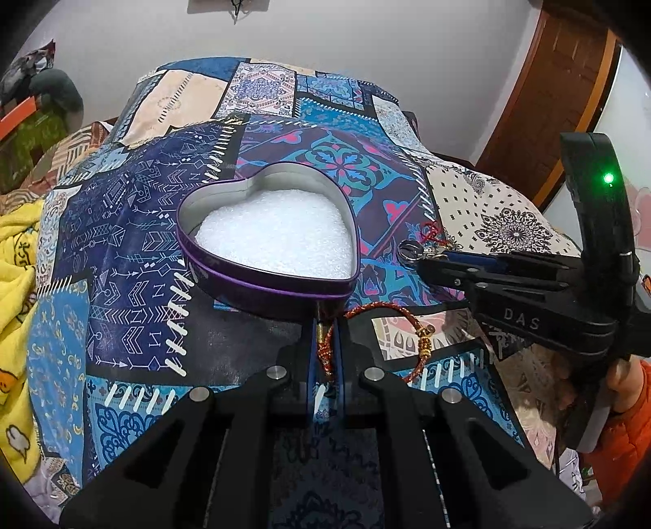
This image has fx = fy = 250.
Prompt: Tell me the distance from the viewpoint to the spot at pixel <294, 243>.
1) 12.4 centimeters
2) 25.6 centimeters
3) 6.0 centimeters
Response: 1)

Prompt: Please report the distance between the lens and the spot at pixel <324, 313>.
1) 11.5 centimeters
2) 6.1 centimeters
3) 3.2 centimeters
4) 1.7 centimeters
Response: 1)

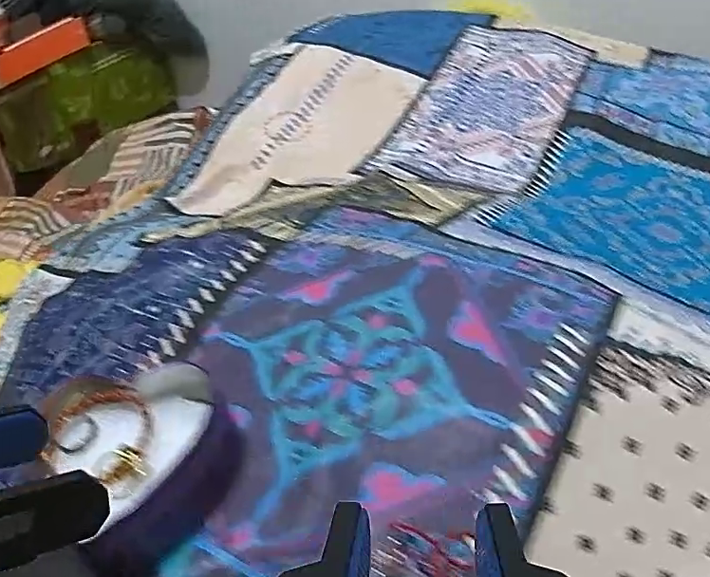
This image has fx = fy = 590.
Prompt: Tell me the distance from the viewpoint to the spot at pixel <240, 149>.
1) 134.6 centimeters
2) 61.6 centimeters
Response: 2)

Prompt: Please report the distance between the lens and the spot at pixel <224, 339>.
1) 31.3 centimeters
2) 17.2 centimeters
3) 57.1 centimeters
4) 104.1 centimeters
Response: 1)

